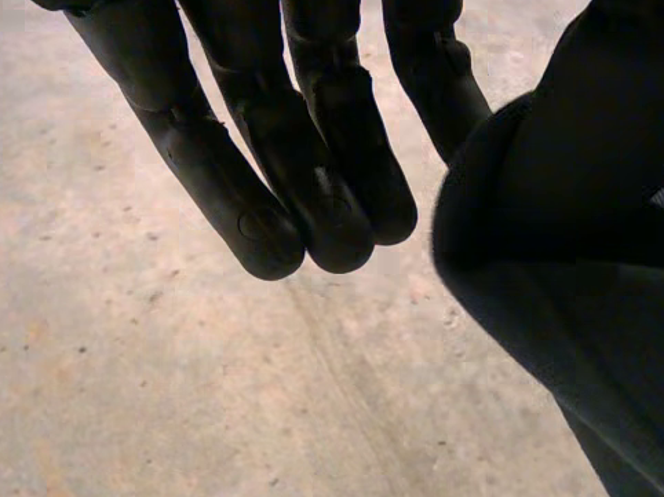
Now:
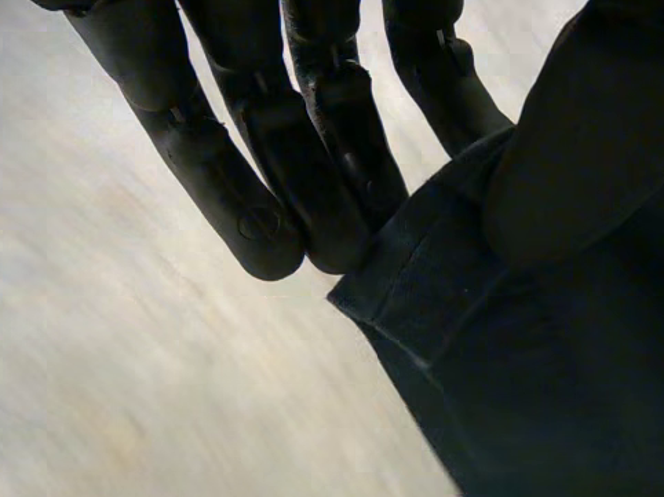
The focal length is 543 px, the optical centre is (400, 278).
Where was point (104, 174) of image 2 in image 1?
[81, 114]
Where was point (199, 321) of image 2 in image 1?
[155, 274]
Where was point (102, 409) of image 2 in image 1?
[54, 335]
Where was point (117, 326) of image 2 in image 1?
[77, 263]
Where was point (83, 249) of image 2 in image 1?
[52, 183]
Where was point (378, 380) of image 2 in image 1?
[302, 355]
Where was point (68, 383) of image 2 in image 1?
[23, 305]
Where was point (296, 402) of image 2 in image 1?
[231, 361]
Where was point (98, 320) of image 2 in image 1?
[59, 253]
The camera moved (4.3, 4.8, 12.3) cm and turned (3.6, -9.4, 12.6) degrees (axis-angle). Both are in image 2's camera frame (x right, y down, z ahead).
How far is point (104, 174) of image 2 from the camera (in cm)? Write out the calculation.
Same point in image 1: (81, 114)
Lens distortion: small
With the camera's turn undone = (81, 114) rotated by (-3.6, 9.4, -12.6) degrees = (173, 219)
Disparity in x = 173 - 104 = 69 px
Pixels from centre = 173 - 400 = -227 px
Depth = (focal length · move right - pixels from centre · move ahead) / disparity = (543 · 4.3 - (-227) · 12.3) / 69 = (2334.9 - (-2792.1)) / 69 = 5127 / 69 = 74.3 cm
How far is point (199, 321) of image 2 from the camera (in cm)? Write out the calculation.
Same point in image 1: (155, 274)
Lens distortion: small
With the camera's turn undone = (155, 274) rotated by (-3.6, 9.4, -12.6) degrees = (263, 349)
Disparity in x = 263 - 199 = 64 px
Pixels from centre = 263 - 400 = -137 px
Depth = (focal length · move right - pixels from centre · move ahead) / disparity = (543 · 4.3 - (-137) · 12.3) / 64 = (2334.9 - (-1685.1)) / 64 = 4020 / 64 = 62.8 cm
